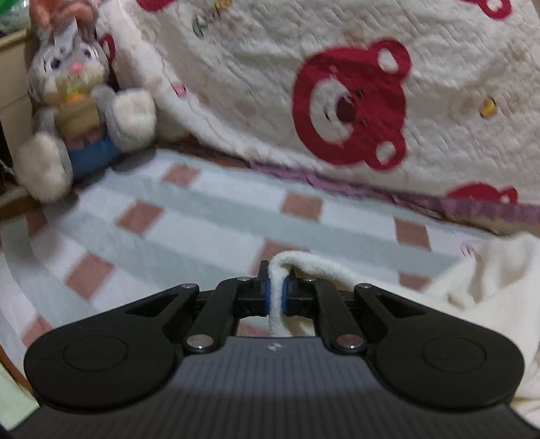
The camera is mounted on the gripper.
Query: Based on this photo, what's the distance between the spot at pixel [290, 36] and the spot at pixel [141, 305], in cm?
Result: 44.8
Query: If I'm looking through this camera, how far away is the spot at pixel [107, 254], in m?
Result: 0.326
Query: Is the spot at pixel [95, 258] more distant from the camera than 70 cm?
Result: No.
